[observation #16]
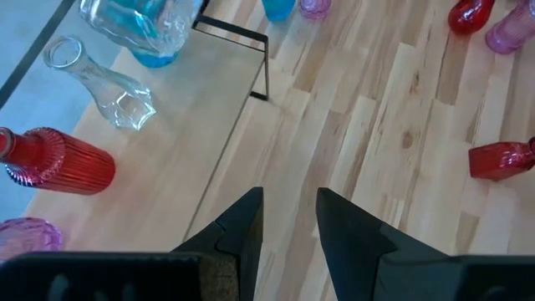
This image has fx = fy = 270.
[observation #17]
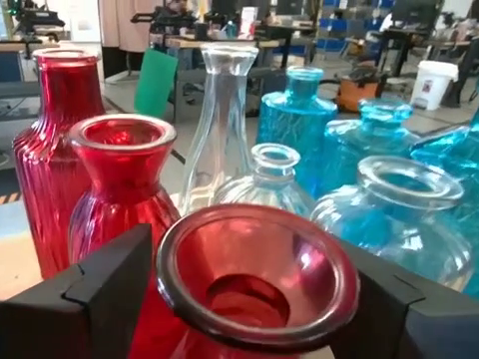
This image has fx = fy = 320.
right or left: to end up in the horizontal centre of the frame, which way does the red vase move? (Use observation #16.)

Right

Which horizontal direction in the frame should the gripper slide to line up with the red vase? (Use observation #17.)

Left

